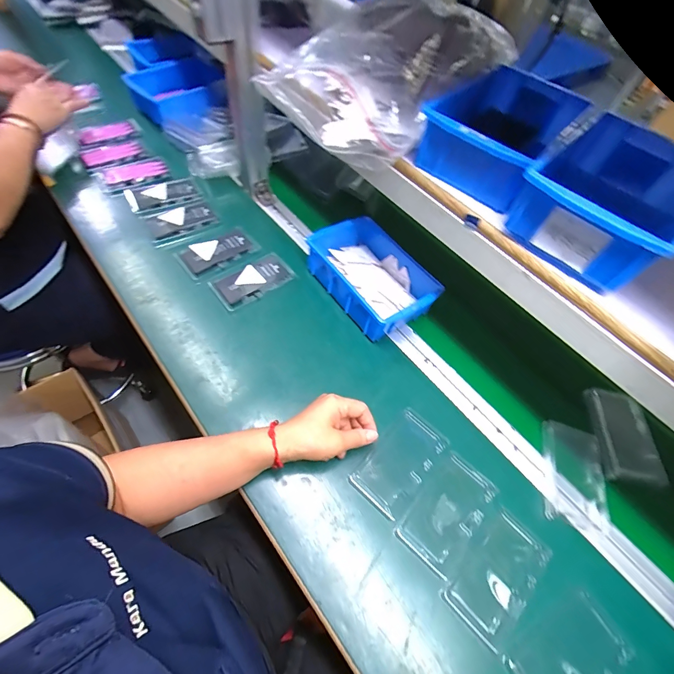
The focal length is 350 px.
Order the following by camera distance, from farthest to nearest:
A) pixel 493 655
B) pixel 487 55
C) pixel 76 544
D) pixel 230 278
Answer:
pixel 230 278 → pixel 487 55 → pixel 493 655 → pixel 76 544

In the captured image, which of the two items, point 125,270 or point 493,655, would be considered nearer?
point 493,655

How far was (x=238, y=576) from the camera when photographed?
1.584 ft

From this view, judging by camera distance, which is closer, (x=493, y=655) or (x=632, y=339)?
(x=632, y=339)

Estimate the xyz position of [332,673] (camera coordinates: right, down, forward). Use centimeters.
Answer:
(-0.7, 48.4, 50.8)

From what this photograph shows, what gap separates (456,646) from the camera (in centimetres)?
36.8

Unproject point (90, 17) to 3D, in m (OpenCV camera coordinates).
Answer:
(-0.642, -0.832, 0.920)

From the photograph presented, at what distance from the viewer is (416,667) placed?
0.355 metres

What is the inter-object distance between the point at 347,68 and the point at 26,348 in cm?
84.2

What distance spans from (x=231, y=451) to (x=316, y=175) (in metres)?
0.570

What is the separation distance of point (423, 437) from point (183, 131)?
79.8 centimetres

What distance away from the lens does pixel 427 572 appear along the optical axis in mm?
397

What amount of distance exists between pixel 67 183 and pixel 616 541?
1078 mm

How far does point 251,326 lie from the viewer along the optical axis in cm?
54.2

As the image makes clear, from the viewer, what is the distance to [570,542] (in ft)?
1.415

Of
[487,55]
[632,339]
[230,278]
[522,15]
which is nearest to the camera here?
[632,339]

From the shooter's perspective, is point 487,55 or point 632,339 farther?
point 487,55

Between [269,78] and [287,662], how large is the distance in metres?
0.718

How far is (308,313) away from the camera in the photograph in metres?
0.563

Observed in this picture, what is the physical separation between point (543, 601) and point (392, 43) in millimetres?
643

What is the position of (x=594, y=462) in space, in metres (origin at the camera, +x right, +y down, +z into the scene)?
(0.349, 0.170, 0.479)

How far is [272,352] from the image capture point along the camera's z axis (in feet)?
1.711

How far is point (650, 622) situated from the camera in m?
0.399
